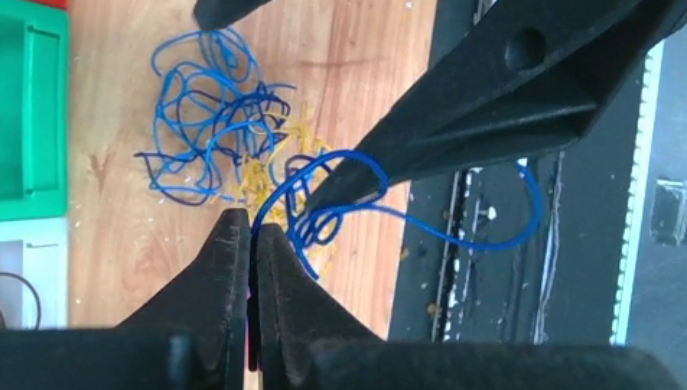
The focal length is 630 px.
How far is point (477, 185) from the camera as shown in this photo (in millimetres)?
440

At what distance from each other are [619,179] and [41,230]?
382 mm

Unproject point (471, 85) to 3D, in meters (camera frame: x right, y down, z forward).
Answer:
(0.027, -0.024, 0.139)

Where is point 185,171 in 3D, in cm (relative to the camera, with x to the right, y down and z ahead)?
(-10.2, -1.5, 39.1)

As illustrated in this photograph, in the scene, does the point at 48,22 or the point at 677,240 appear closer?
the point at 48,22

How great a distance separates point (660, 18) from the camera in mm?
124

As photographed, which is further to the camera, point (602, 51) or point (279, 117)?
point (279, 117)

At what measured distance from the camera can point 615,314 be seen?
462mm

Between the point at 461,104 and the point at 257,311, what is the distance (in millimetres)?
72

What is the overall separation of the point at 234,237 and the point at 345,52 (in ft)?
1.010

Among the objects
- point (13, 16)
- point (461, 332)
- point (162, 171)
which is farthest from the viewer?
point (461, 332)

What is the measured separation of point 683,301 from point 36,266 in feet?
1.414

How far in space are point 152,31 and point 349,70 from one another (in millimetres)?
132

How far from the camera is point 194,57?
15.32 inches

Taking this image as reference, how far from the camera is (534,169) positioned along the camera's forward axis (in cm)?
44.8

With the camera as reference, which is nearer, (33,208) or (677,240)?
(33,208)

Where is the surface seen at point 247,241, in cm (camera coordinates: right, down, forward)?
(-1.9, 0.9, 12.4)

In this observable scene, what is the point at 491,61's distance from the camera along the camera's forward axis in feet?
0.439

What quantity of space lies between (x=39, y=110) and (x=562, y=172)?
342mm

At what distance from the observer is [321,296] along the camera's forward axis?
3.79 inches

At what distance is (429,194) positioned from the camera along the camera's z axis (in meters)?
0.442

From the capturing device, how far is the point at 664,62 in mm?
467

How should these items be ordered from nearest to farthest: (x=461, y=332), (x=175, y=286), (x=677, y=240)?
1. (x=175, y=286)
2. (x=461, y=332)
3. (x=677, y=240)
